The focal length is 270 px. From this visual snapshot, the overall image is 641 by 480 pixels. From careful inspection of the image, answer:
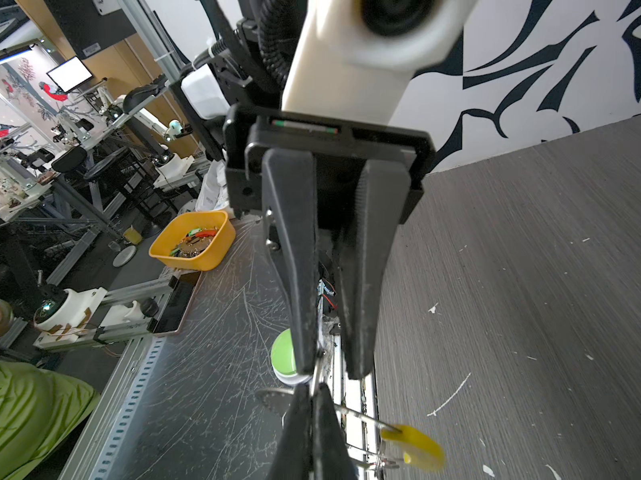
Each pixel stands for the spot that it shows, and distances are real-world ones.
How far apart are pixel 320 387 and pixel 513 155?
2.218 feet

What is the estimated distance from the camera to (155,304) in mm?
679

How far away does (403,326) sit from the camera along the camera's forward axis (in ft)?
1.431

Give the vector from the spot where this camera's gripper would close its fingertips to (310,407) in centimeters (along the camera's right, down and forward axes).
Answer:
(0.2, -0.6, -1.6)

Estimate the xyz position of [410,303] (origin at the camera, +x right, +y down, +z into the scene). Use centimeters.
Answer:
(15.0, 10.0, 45.7)

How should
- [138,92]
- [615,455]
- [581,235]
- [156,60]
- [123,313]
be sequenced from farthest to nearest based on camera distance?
[123,313] > [138,92] > [156,60] > [581,235] > [615,455]

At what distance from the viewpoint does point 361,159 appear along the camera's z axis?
0.121 m

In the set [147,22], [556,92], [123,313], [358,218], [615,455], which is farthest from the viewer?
[123,313]

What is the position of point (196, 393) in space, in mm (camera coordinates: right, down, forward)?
(-227, 264, 485)

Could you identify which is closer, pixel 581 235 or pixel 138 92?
pixel 581 235

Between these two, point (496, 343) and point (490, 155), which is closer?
point (496, 343)

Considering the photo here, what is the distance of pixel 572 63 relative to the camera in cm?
54.3

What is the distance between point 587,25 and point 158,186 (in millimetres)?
1373

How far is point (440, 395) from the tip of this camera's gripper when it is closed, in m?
0.343

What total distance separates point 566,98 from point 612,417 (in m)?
0.572

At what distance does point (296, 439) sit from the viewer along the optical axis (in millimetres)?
65

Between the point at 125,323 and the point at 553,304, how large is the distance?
33.79 inches

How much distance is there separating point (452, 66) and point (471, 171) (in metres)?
0.201

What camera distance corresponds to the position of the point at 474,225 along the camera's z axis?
508mm

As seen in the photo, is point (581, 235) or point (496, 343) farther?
point (581, 235)

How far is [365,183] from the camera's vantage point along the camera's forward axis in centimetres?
11.8

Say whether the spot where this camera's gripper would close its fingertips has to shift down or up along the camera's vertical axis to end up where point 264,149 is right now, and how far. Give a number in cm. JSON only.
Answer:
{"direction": "up", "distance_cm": 8.8}

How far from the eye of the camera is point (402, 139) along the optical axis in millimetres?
135

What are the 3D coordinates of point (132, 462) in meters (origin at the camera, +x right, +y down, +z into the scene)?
(-0.321, 0.357, 0.445)

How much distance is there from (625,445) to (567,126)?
0.599m

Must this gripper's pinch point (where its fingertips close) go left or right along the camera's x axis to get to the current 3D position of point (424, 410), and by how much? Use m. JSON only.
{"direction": "right", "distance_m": 0.140}

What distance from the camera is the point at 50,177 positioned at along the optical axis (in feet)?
7.656
